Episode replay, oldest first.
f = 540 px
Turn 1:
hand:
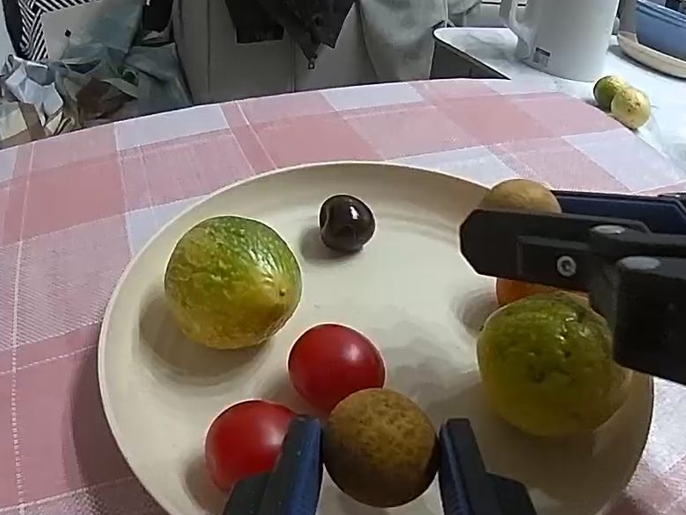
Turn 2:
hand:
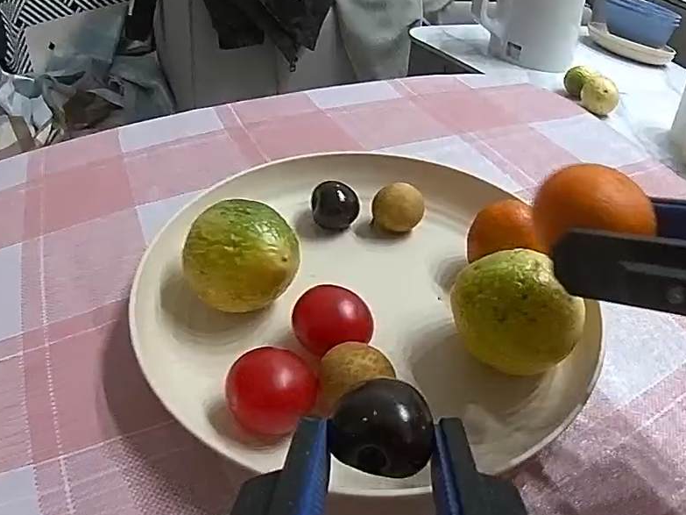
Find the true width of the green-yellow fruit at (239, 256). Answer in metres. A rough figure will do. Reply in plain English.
About 0.05 metres across.

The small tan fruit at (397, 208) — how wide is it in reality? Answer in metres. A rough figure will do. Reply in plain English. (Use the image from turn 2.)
0.03 metres or so.

